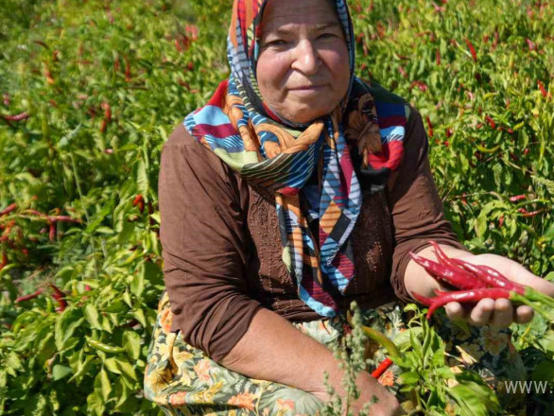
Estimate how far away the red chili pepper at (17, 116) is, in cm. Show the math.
Opposite edges: (3, 118), (29, 114)
Actual size ≈ 13.9 cm
Size in pixels = √((29 - 3)² + (118 - 114)²) = 26 px
Focal length ≈ 680 px
Depth = focal length × actual size / size in pixels = 680 × 13.9 / 26 = 363.5 cm
